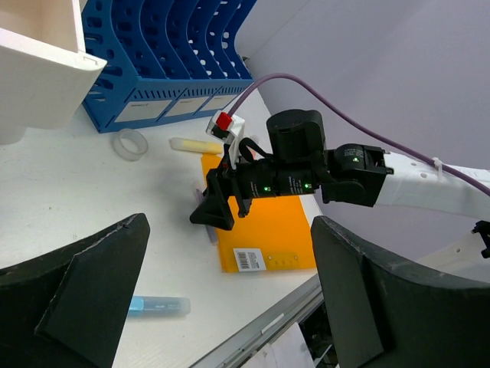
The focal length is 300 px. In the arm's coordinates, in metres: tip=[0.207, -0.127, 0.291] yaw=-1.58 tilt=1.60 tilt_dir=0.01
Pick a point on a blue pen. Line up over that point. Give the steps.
Blue pen: at (143, 306)
Going straight down, the gripper lands at: (49, 334)
Gap right in the image ≈ 0.087 m
Gap up in the image ≈ 0.045 m
Image right, in the arm's axes = (cos(yaw), sin(yaw)) = (cos(-1.58), sin(-1.58)) = (-0.009, -1.000)
Image up, in the arm's axes = (-sin(yaw), cos(yaw)) = (1.000, -0.009)
Move = gap right × image right + gap up × image up = 0.087 × (-0.009, -1.000) + 0.045 × (1.000, -0.009) = (0.044, -0.087) m
Goal = tip + move = (0.207, -0.127) + (0.044, -0.087) = (0.251, -0.214) m
Length of the move = √(0.044² + (-0.087)²) = 0.097 m
Lined up before moving (within 0.02 m)? 0.097 ≥ 0.02, so no
